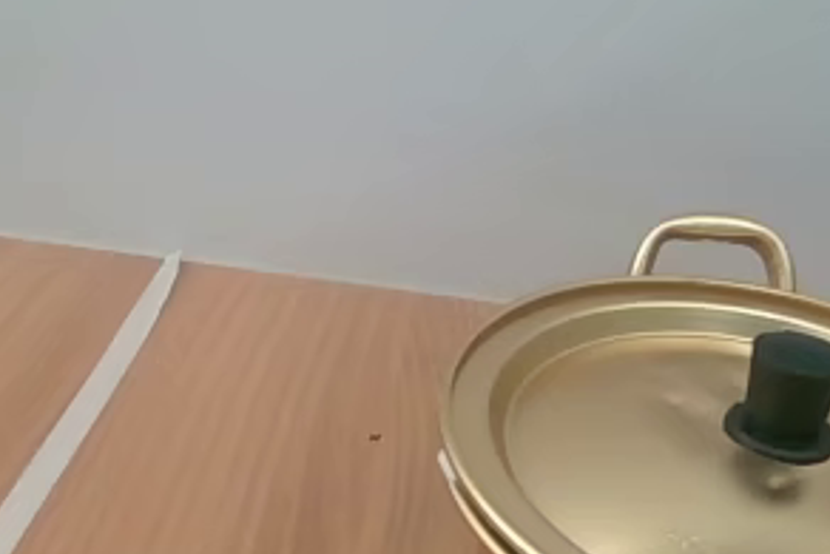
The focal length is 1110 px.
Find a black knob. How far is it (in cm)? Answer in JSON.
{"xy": [800, 367], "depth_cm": 26.1}
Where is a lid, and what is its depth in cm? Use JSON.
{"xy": [748, 492], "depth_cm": 26.2}
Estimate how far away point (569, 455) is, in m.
0.276
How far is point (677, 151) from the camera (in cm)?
45.3
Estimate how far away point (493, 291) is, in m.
0.497
